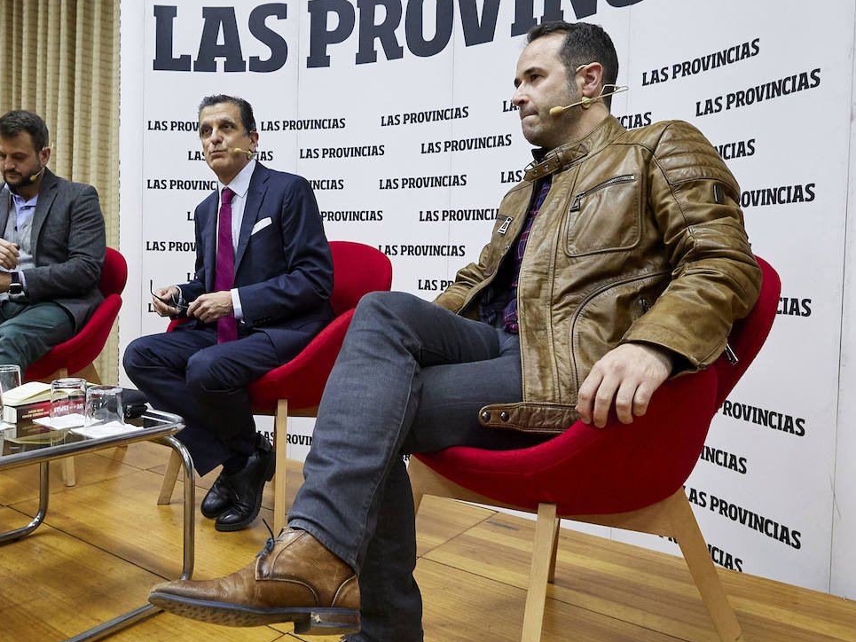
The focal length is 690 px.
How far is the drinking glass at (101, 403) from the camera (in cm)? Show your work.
Edges: (92, 384), (92, 425)
Real size ≈ 9.6 cm
Size in the image = 425 − 384 = 41 px
Distance = focal length × real size ÷ size in the image = 690 × 9.6 ÷ 41 = 161.6 cm
